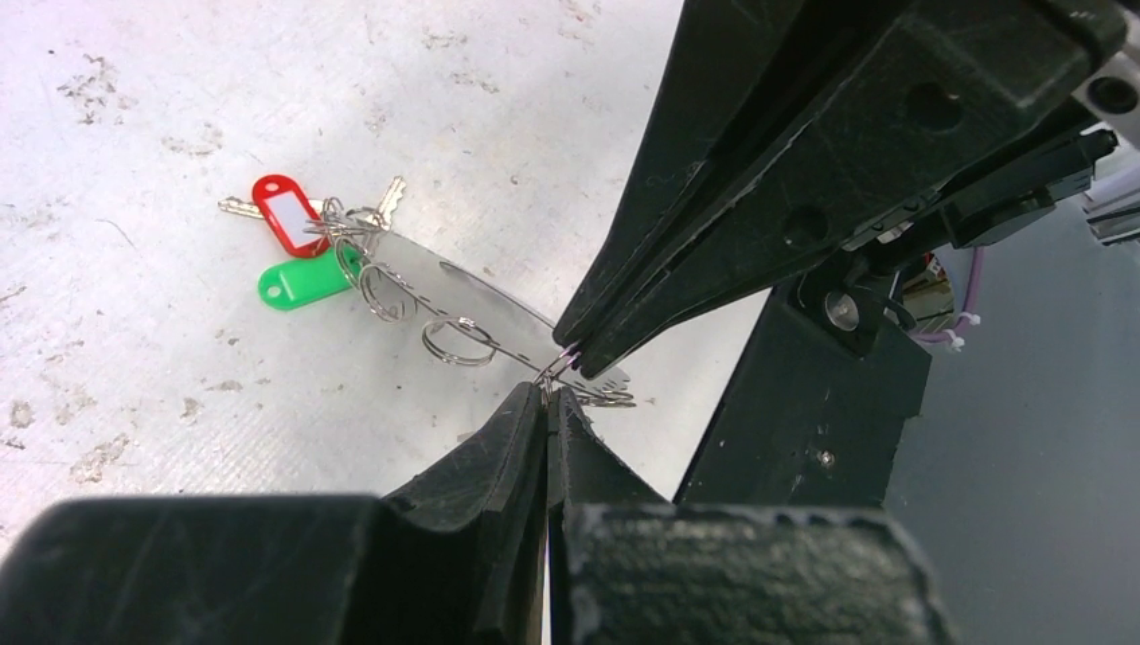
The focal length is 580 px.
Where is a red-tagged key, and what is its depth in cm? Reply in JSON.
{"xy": [278, 198], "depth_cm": 28.4}
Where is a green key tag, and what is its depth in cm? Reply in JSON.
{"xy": [303, 281], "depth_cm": 27.3}
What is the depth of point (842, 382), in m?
0.39
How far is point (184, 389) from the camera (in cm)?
24.6
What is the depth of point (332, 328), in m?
0.28
